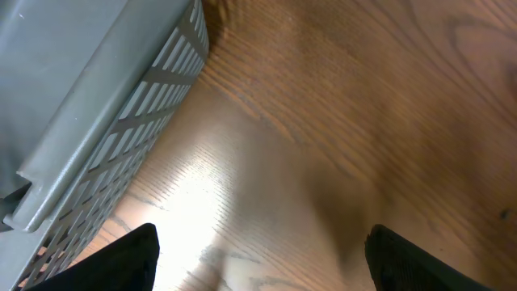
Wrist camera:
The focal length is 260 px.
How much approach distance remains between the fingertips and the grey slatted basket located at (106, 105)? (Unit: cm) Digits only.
3.7

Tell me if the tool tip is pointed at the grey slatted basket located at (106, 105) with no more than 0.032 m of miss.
No.

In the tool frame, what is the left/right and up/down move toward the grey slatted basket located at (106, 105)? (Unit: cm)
6.5 to the left, 3.9 up

